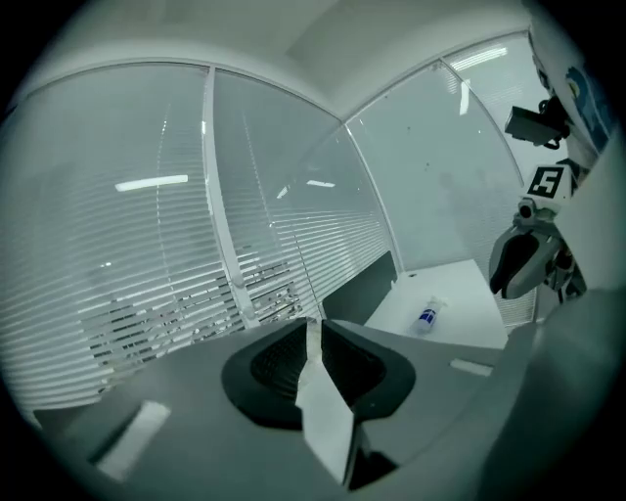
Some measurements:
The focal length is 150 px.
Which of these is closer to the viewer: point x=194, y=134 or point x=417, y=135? point x=194, y=134
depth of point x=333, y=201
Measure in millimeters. approx. 767 mm
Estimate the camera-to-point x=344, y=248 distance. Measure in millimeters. approx. 736 mm
